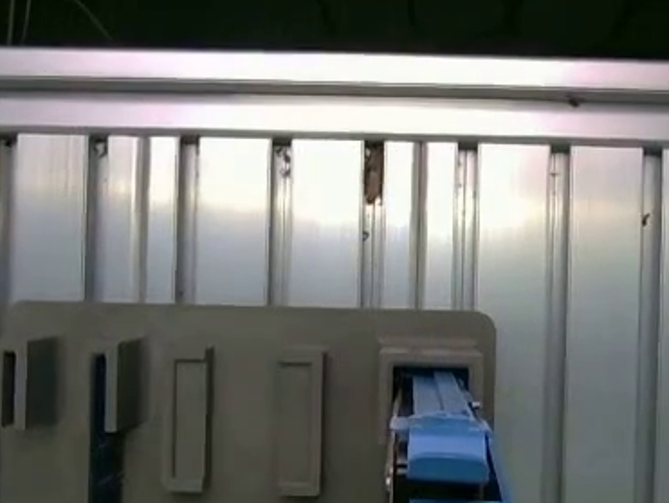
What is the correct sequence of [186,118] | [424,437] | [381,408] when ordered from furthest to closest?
[186,118] → [381,408] → [424,437]

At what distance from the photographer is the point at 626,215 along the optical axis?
0.978ft

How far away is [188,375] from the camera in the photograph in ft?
0.972

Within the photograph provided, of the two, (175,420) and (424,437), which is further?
(175,420)

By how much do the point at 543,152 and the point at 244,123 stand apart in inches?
5.10

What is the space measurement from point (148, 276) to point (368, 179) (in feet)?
0.340

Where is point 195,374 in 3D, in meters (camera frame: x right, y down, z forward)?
(-0.056, 0.050, 0.296)

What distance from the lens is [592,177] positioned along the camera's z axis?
0.986ft

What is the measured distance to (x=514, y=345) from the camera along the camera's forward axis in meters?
0.300

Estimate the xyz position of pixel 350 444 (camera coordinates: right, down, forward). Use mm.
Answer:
(7, 80, 295)

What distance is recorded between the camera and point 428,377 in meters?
0.251

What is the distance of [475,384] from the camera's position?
0.262 m

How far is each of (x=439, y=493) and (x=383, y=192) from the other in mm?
176

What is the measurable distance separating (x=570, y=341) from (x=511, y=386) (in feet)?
0.105

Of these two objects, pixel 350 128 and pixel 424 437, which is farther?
pixel 350 128

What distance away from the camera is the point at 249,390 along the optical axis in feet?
0.987

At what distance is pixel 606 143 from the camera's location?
30.2cm

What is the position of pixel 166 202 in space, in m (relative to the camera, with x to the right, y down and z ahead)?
(-0.072, -0.021, 0.318)

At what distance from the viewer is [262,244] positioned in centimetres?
31.3

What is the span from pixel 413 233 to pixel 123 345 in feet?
0.416

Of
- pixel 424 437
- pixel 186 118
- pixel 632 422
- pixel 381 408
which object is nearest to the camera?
pixel 424 437

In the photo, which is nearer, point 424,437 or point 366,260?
point 424,437
